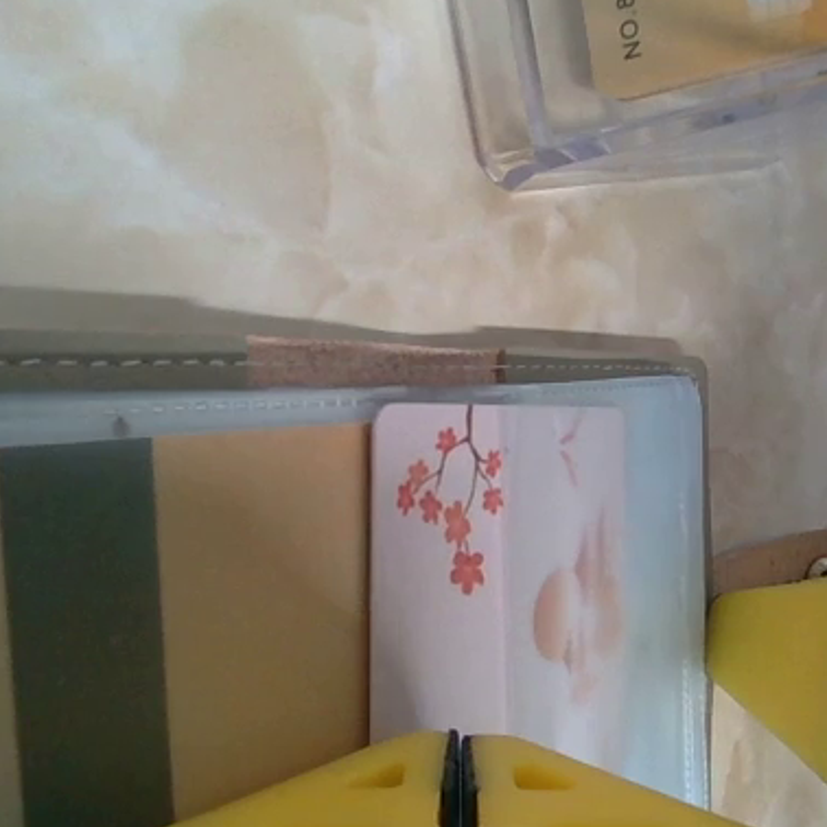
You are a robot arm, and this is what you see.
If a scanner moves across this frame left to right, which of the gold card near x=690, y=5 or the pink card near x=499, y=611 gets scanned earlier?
The pink card.
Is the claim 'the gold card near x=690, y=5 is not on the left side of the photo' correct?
Yes.
